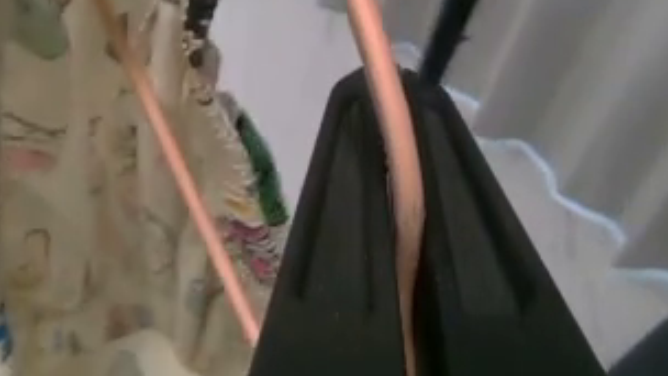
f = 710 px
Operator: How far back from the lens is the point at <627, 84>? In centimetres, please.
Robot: 134.8 cm or so.
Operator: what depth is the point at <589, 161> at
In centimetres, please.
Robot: The depth is 148.2 cm.
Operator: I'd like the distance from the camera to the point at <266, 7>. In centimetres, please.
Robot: About 176.4 cm from the camera.
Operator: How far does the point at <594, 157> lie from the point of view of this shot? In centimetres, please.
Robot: Around 147.0 cm.
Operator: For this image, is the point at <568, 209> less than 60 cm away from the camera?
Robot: no
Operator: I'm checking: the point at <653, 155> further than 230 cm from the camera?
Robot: no
